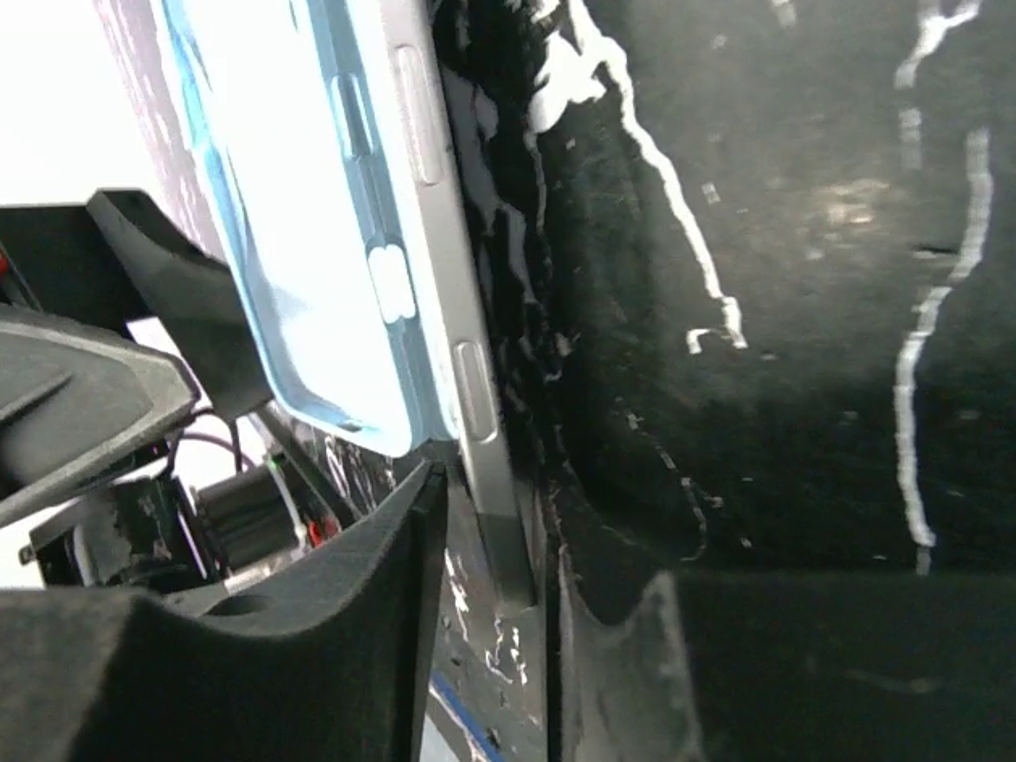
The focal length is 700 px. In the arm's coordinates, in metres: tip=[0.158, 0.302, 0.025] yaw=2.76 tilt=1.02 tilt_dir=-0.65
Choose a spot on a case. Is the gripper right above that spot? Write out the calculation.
Case: pixel (291, 210)
Where the gripper would land: (487, 477)
Error right in the image ≈ -0.109 m
Error up in the image ≈ 0.022 m
Image right, in the arm's axes = (cos(yaw), sin(yaw)) = (cos(2.76), sin(2.76)) = (-0.928, 0.372)
Image up, in the arm's axes = (-sin(yaw), cos(yaw)) = (-0.372, -0.928)
Move = error right * image right + error up * image up = -0.109 * (-0.928, 0.372) + 0.022 * (-0.372, -0.928) = (0.093, -0.061) m
Goal = tip + move = (0.158, 0.302) + (0.093, -0.061) = (0.251, 0.241) m
Length of the move = sqrt(0.093^2 + (-0.061)^2) = 0.111 m
Lined up (within 0.02 m)? 0.111 >= 0.02, so no
